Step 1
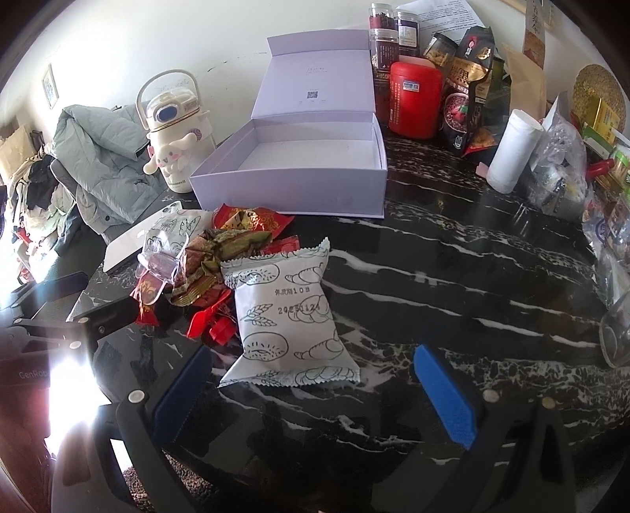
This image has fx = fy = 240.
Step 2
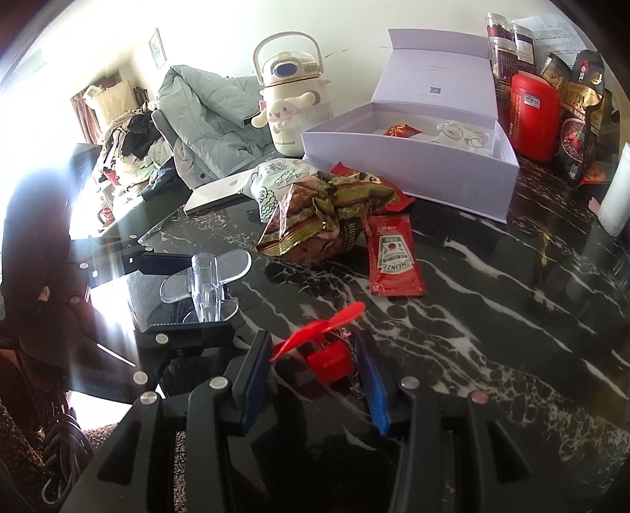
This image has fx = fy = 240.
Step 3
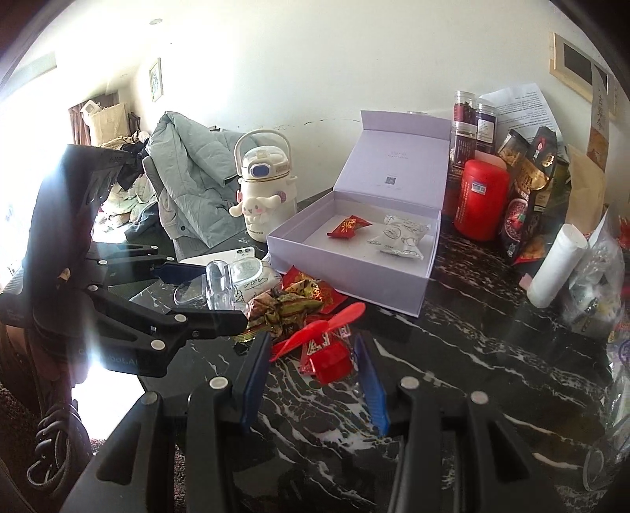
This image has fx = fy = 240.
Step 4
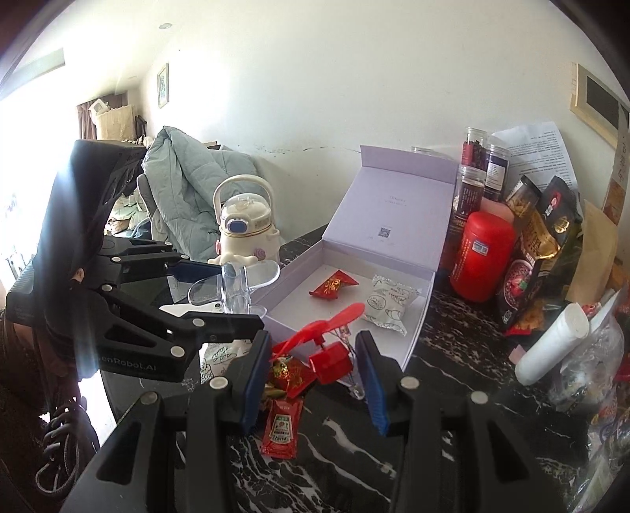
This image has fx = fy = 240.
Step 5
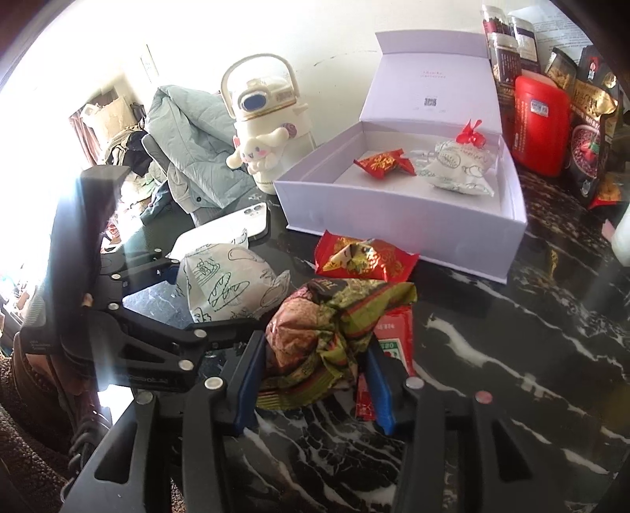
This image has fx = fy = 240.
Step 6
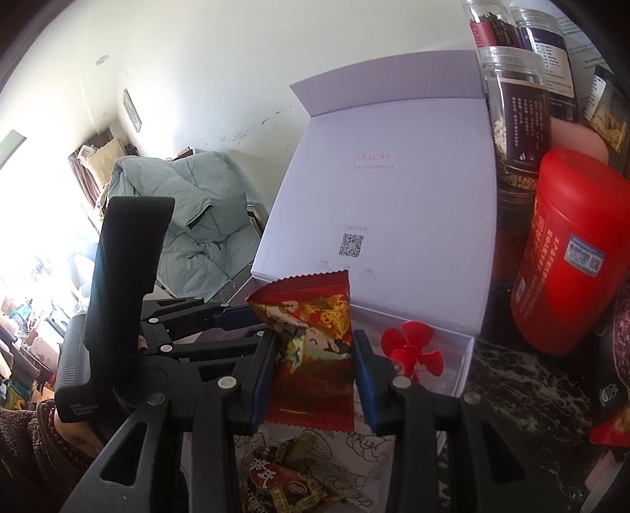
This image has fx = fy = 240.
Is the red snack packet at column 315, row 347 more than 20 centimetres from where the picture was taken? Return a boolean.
False

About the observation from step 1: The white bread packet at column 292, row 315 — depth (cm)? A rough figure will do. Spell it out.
Fourteen centimetres.

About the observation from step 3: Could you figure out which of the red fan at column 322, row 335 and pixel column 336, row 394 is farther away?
Pixel column 336, row 394.

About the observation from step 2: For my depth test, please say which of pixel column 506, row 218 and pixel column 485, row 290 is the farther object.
Pixel column 506, row 218.

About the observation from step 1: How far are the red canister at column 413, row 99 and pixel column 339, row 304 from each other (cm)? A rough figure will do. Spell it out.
Thirty-nine centimetres.

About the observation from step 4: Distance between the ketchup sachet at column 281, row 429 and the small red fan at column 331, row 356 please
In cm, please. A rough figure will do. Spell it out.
Eighteen centimetres.

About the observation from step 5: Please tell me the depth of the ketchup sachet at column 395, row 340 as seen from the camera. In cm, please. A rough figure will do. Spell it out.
Fourteen centimetres.

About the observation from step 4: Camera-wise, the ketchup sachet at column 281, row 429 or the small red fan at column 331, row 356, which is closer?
The small red fan.

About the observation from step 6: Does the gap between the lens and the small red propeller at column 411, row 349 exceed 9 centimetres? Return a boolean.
True

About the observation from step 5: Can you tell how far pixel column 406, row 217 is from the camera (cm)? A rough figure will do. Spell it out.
Seventeen centimetres.

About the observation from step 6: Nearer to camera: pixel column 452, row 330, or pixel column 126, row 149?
Pixel column 452, row 330.

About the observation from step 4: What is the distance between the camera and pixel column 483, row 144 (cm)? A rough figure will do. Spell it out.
Thirty-eight centimetres.

